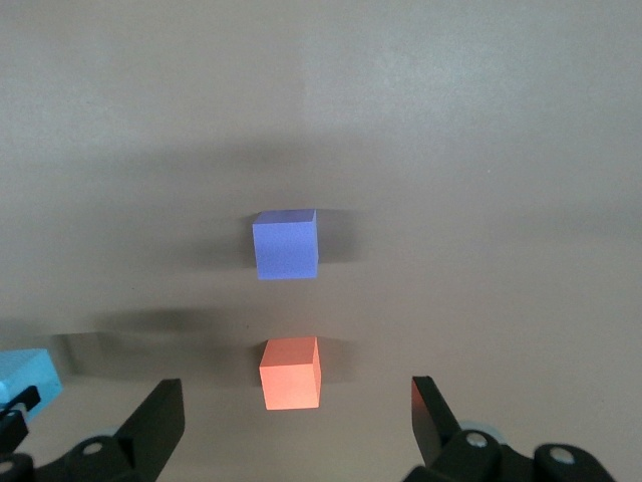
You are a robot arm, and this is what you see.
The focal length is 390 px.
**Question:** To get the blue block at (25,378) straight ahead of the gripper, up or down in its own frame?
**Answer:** down

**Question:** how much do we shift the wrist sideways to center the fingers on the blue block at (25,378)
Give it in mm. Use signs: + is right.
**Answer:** -306

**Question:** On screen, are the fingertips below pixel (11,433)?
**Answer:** no

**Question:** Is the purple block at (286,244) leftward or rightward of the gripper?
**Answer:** left

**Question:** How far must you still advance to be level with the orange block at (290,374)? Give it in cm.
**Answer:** 26.4

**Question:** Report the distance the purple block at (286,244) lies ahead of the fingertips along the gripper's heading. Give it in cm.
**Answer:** 23.1

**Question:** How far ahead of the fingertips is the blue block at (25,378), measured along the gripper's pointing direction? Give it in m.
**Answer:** 0.240

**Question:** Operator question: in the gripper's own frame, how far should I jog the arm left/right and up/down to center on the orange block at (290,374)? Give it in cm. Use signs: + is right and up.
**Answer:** (-2.4, -12.0)

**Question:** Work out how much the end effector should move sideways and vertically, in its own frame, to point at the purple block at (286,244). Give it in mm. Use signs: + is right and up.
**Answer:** (-24, 31)

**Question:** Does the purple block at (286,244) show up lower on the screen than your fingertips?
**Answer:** no

